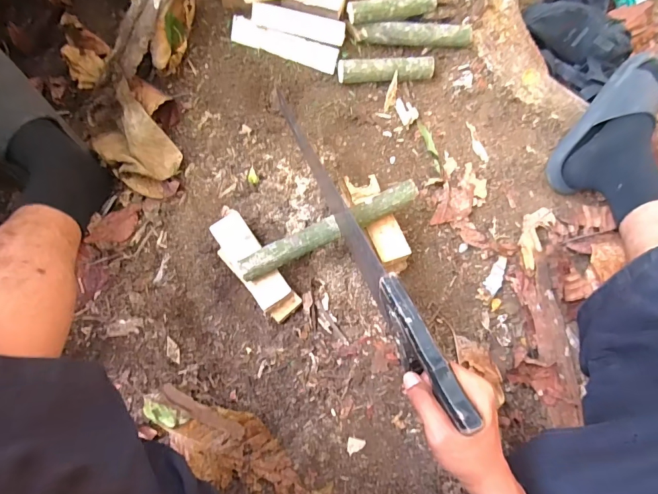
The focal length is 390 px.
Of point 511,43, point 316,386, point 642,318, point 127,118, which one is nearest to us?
point 642,318

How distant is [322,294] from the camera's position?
1.998ft

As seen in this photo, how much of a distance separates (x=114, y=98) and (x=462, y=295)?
0.662 metres

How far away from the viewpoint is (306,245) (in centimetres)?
56.0

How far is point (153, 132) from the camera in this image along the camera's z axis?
0.652 metres

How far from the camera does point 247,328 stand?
609 mm

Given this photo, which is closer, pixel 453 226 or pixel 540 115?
pixel 453 226

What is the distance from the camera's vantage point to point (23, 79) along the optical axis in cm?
57.3

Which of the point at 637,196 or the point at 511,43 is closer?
the point at 637,196

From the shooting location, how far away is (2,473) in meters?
0.146

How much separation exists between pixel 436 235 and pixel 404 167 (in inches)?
5.31

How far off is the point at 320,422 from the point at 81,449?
319 millimetres

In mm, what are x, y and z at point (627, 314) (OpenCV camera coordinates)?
(381, 87, 498)

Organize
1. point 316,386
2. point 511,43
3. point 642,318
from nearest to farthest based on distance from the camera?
1. point 642,318
2. point 316,386
3. point 511,43

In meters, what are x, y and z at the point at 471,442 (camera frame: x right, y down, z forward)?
(0.131, 0.179, 0.356)

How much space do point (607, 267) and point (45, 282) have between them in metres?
0.800

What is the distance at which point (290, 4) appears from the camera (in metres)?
0.681

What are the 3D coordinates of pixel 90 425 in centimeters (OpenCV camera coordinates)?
(-21.5, 16.1, 35.3)

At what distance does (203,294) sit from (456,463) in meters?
0.431

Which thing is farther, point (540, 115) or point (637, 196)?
point (540, 115)

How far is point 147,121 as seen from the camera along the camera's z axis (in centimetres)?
64.7

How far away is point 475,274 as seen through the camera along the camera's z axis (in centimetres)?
66.6

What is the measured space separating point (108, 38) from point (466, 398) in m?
0.843
